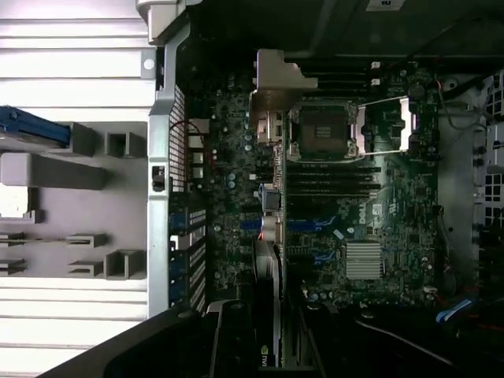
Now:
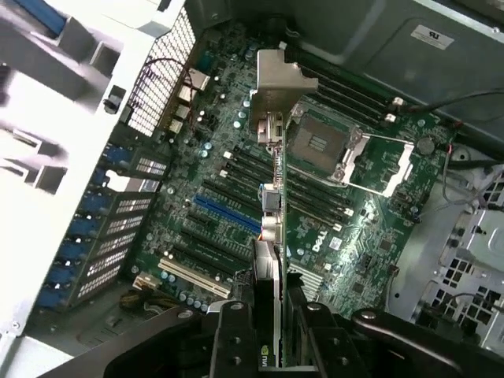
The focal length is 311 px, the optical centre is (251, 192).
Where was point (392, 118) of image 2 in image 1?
[377, 81]
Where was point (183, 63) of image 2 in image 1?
[183, 119]
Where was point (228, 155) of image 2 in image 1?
[253, 176]
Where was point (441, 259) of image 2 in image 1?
[474, 181]
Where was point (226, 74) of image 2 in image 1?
[219, 109]
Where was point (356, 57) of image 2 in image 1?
[323, 45]
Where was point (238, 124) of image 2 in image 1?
[249, 147]
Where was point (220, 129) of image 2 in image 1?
[235, 158]
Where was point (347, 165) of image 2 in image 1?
[357, 139]
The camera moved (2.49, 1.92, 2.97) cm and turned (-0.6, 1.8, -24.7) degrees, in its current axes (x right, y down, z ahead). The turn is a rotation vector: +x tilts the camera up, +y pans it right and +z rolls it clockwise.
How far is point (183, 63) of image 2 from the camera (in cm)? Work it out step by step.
Same point in image 1: (183, 119)
Lens distortion: small
Corrected for the turn = (183, 119) rotated by (0.6, -1.8, 24.7) degrees = (211, 91)
Shift in x = 211 - 183 = 28 px
Pixels from centre = 211 - 251 = -40 px
Depth = (focal length * move right - pixels from centre * move ahead) / shift = (311 * 2.49 - (-40) * 2.97) / 28 = (774.39 - (-118.8)) / 28 = 893.19 / 28 = 31.9 cm
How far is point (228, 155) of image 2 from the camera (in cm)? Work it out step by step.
Same point in image 1: (253, 176)
Lens distortion: small
Corrected for the turn = (253, 176) rotated by (0.6, -1.8, 24.7) degrees = (251, 173)
Shift in x = 251 - 228 = 23 px
Pixels from centre = 251 - 251 = 0 px
Depth = (focal length * move right - pixels from centre * move ahead) / shift = (311 * 2.49 - 0 * 2.97) / 23 = (774.39 - 0) / 23 = 774.39 / 23 = 33.7 cm
